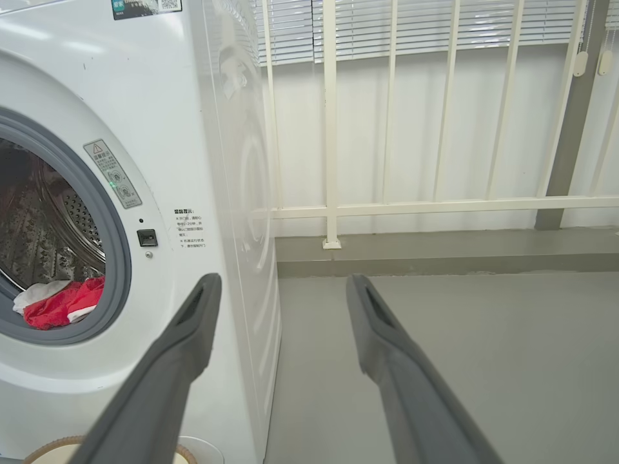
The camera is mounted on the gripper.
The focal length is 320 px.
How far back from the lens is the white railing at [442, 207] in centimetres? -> 131.9 cm.
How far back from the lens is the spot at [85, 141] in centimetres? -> 33.0 cm.
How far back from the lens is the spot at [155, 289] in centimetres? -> 39.1 cm.
